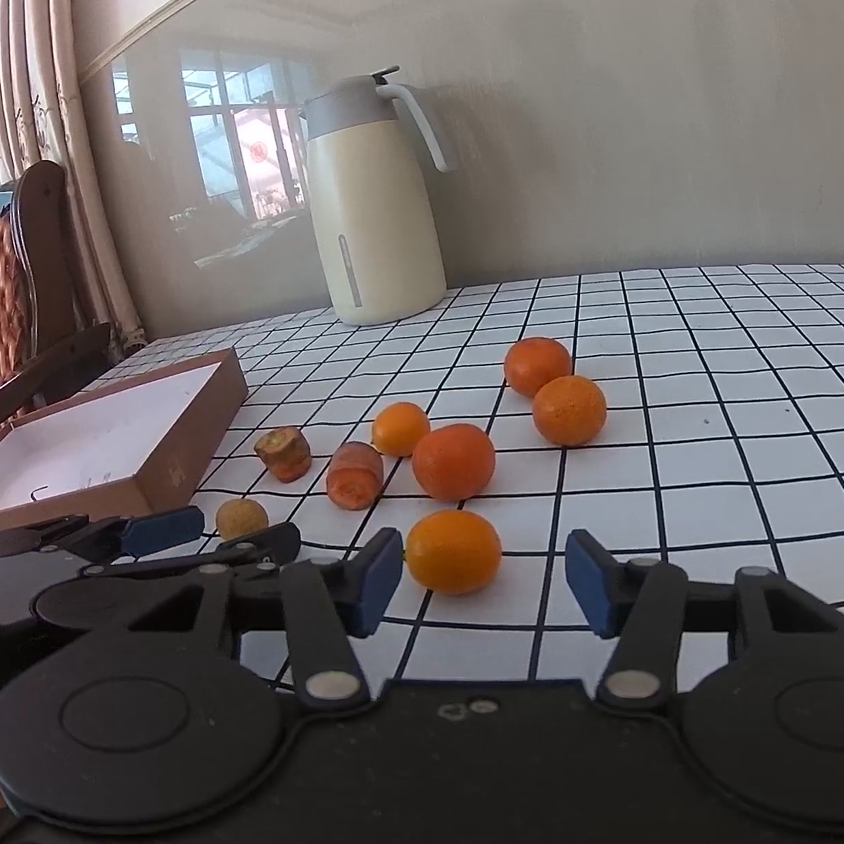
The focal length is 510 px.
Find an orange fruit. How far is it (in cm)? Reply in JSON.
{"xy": [453, 548], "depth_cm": 18.3}
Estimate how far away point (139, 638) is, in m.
0.06
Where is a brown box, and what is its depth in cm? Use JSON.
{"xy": [130, 446], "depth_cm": 37.4}
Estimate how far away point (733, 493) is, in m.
0.21
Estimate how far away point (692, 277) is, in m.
0.51
